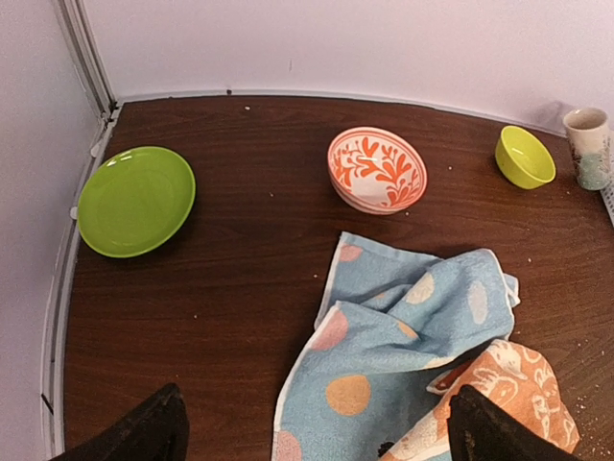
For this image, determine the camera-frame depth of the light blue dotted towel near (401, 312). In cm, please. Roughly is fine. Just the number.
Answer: 30
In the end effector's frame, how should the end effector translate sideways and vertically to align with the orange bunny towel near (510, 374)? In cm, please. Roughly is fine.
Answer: right by 19 and down by 13
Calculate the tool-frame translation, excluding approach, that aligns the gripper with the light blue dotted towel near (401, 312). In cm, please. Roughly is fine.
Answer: right by 8 and down by 10
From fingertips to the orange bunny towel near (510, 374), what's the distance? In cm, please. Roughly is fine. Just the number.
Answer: 26
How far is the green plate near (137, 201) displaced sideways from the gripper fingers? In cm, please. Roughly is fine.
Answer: left by 21
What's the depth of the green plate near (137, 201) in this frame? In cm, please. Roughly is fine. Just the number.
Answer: 34
